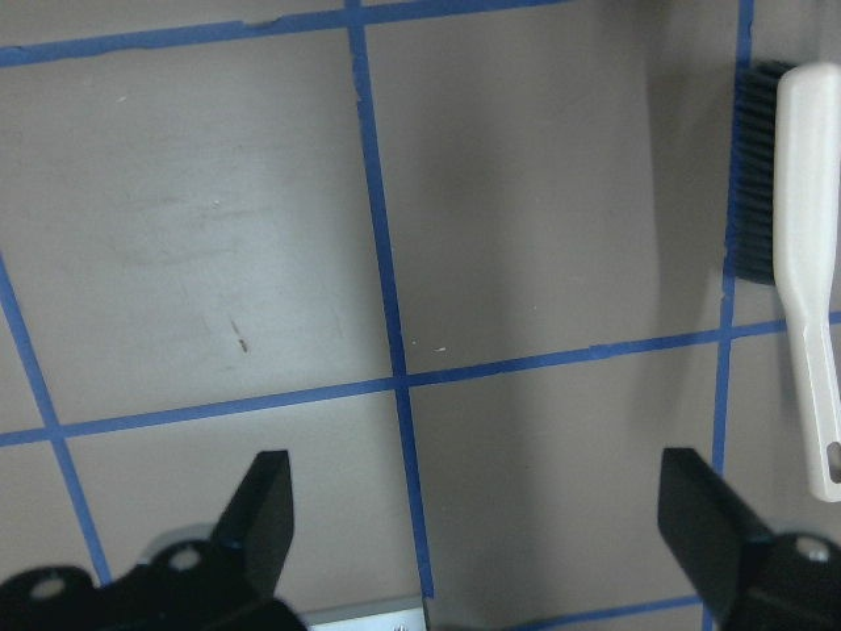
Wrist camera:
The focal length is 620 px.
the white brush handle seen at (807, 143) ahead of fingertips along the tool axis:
22 cm
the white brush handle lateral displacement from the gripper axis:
20 cm to the right
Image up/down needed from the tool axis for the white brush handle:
Up
